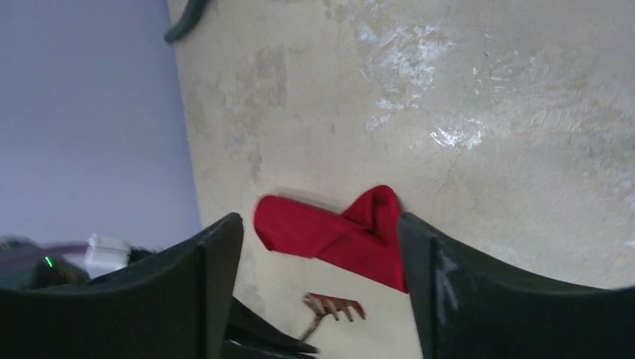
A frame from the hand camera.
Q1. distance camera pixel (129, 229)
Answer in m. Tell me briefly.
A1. Close to 0.709 m.

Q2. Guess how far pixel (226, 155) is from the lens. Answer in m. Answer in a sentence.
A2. The depth is 0.603 m.

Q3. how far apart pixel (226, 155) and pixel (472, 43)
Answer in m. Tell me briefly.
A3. About 0.463 m.

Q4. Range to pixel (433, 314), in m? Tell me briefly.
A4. About 0.110 m from the camera.

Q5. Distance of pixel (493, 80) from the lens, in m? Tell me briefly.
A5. Estimated at 0.245 m.

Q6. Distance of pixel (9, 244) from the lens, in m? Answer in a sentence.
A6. I'd say 0.196 m.

